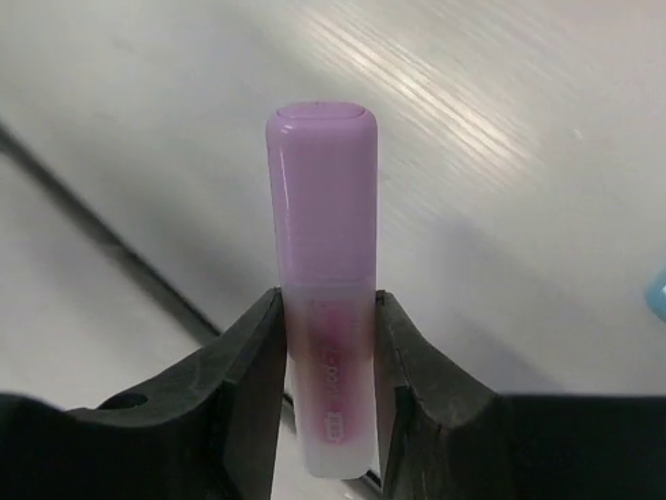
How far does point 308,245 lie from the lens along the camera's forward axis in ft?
0.395

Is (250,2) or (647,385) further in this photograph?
(250,2)

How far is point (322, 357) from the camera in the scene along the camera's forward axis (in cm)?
13.7

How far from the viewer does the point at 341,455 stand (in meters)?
0.156

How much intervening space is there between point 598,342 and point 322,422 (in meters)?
0.125

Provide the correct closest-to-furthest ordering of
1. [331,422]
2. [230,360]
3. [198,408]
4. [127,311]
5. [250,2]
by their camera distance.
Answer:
[198,408] → [230,360] → [331,422] → [250,2] → [127,311]

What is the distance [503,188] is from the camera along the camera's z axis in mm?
223

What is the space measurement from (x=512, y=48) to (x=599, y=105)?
0.042 metres

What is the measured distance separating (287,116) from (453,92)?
14.2cm

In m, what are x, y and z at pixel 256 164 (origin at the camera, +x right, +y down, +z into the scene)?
(-0.038, -0.042, 0.266)

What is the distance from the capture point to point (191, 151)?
27.9cm

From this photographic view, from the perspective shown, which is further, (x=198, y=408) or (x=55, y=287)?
(x=55, y=287)

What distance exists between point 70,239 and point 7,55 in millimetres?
125

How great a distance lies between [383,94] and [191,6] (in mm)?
117

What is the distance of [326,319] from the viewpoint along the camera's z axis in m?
0.131

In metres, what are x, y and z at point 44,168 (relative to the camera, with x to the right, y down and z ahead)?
(-0.169, -0.048, 0.317)

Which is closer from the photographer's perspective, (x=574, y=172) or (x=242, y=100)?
(x=574, y=172)

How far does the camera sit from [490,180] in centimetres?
22.5

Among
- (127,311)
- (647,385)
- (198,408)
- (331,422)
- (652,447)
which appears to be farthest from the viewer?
(127,311)

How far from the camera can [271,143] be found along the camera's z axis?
0.111 metres

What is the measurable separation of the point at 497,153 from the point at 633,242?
0.064m

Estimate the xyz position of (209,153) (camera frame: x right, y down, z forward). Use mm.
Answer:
(-63, -49, 275)

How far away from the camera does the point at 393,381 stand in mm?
88
